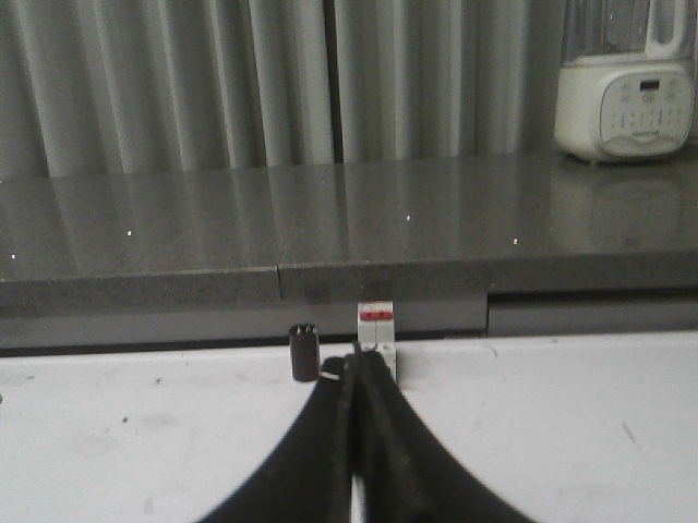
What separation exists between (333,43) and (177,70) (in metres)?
0.34

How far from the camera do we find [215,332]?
24.38 inches

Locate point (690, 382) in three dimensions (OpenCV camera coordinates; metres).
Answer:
(0.319, 0.124, 0.501)

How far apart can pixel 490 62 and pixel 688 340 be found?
30.94 inches

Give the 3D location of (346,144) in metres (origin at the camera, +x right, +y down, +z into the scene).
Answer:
(0.002, -0.237, 1.214)

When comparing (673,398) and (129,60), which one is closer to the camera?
(673,398)

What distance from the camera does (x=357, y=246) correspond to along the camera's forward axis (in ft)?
2.08

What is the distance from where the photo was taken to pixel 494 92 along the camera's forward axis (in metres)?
1.19

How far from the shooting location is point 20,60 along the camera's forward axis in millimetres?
1216

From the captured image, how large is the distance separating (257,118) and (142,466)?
2.998 feet

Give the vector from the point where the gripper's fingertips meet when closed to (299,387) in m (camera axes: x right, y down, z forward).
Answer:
(-0.049, 0.106, 0.419)

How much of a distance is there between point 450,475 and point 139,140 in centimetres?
129.5

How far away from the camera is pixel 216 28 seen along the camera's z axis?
112.8 centimetres

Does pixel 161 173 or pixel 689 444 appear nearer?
pixel 689 444

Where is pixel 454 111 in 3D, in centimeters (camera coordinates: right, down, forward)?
(23.9, -30.2, 118.5)

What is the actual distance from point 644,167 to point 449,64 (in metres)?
0.45

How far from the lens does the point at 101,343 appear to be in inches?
24.77

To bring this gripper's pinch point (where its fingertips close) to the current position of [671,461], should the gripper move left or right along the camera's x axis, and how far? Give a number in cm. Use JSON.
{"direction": "right", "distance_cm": 24.3}

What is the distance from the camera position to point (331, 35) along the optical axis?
1.16m

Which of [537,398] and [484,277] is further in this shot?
[484,277]

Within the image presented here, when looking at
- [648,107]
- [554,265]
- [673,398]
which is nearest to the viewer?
[673,398]

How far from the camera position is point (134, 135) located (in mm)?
1228

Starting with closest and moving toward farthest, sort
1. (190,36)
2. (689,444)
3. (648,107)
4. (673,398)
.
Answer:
1. (689,444)
2. (673,398)
3. (648,107)
4. (190,36)

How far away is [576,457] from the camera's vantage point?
420mm

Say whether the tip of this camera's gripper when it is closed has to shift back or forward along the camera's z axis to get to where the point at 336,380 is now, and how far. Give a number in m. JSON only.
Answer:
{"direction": "back", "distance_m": 0.018}

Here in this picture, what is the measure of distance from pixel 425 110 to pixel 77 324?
86.1 centimetres

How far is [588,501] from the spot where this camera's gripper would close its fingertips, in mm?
342
